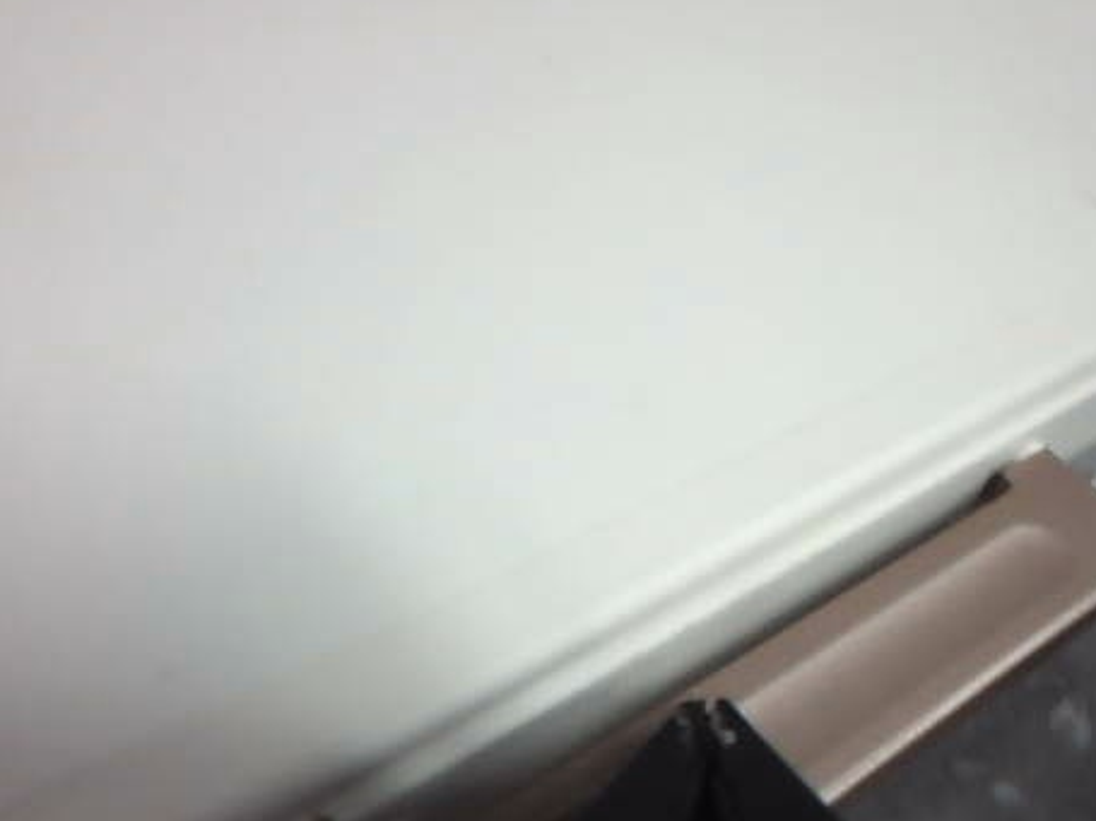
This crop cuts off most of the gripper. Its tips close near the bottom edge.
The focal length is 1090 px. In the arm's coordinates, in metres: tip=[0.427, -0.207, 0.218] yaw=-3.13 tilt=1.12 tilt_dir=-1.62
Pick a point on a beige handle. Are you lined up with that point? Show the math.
Beige handle: at (844, 687)
Spot straight below the gripper: (713, 782)
Offset right in the image ≈ 0.020 m
Offset up in the image ≈ 0.023 m
Image right, in the arm's axes = (cos(yaw), sin(yaw)) = (cos(-3.13), sin(-3.13)) = (-1.000, -0.012)
Image up, in the arm's axes = (-sin(yaw), cos(yaw)) = (0.012, -1.000)
Move = offset right × image right + offset up × image up = 0.020 × (-1.000, -0.012) + 0.023 × (0.012, -1.000) = (-0.020, -0.023) m
New position = tip + move = (0.427, -0.207) + (-0.020, -0.023) = (0.407, -0.230) m
Distance to move = √((-0.020)² + (-0.023)²) = 0.030 m
Lined up (within 0.02 m)? 0.030 ≥ 0.02, so no
